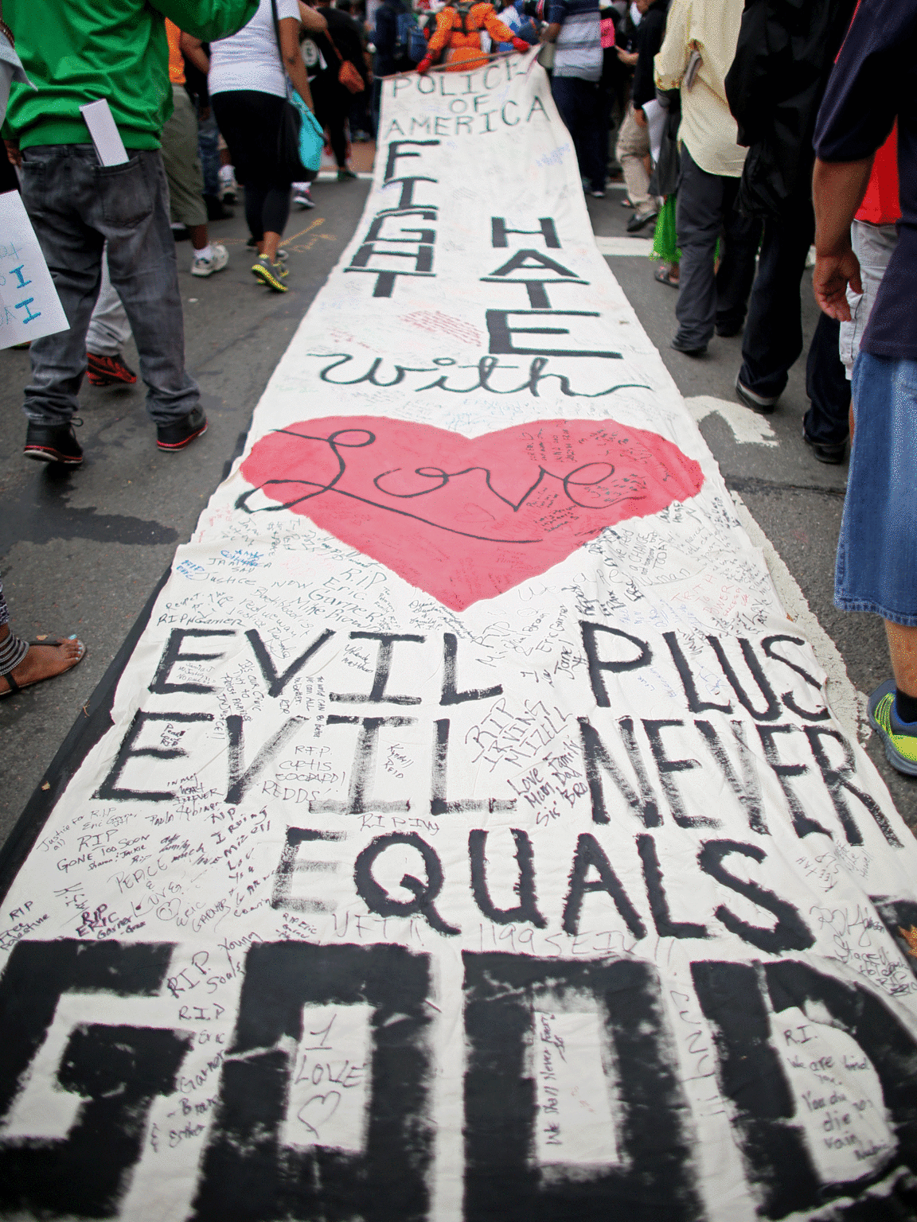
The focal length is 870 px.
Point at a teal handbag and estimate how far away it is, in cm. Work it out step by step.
Location: (308, 134)
Edges: (294, 89), (317, 171)
Apparent size = sqrt((317 - 294)^2 + (171 - 89)^2) = 85 px
Actual size: about 37.6 cm
Distance = focal length * actual size / apparent size = 870 * 37.6 / 85 = 384.8 cm
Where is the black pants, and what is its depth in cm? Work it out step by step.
Location: (785, 328)
Edges: (770, 218), (814, 440)
Apparent size = sqrt((814 - 770)^2 + (440 - 218)^2) = 226 px
Actual size: about 72.6 cm
Distance = focal length * actual size / apparent size = 870 * 72.6 / 226 = 279.5 cm
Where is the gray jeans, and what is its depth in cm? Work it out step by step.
Location: (132, 262)
Edges: (86, 145), (157, 423)
Apparent size = sqrt((157 - 86)^2 + (423 - 145)^2) = 287 px
Actual size: about 83.2 cm
Distance = focal length * actual size / apparent size = 870 * 83.2 / 287 = 252.2 cm
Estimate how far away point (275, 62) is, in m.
3.70
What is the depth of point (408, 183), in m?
4.63
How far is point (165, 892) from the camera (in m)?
1.58
